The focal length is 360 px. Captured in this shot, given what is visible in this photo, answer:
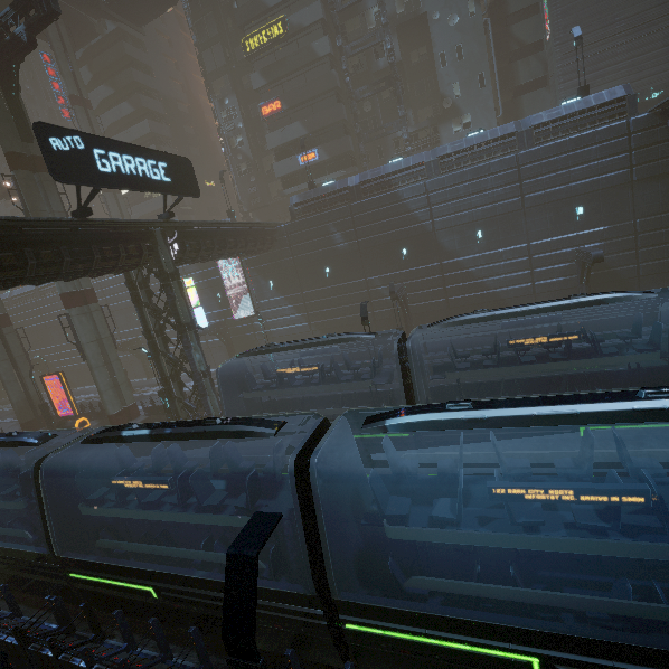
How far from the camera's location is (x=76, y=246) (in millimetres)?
15336

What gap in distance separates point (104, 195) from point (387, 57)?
33.0m

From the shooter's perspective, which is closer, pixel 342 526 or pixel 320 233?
pixel 342 526

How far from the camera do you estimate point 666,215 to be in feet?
73.4

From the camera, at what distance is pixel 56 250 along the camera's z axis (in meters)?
14.3

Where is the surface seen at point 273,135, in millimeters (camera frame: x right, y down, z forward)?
(-6615, -21448, 38482)

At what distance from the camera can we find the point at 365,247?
28.9 m

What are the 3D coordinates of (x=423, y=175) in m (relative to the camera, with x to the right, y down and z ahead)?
(6.60, -11.87, 26.73)

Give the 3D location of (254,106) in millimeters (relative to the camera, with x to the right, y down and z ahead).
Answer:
(-9341, -26497, 41421)

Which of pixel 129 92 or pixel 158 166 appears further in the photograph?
pixel 129 92

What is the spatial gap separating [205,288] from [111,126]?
104 ft

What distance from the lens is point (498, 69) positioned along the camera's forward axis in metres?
34.3

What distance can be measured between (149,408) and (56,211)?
15.1 m

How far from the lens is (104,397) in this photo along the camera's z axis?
25279 millimetres

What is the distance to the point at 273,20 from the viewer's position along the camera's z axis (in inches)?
1381

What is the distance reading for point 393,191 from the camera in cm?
2710

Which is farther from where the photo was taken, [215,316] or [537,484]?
[215,316]

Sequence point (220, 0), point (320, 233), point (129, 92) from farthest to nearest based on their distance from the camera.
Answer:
point (129, 92)
point (220, 0)
point (320, 233)

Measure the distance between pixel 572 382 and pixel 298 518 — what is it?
1122 centimetres

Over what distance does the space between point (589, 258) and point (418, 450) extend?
17.4 m

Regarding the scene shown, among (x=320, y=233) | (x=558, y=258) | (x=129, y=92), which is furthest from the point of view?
(x=129, y=92)

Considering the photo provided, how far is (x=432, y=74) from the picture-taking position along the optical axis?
127 ft

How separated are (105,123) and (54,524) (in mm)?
55297
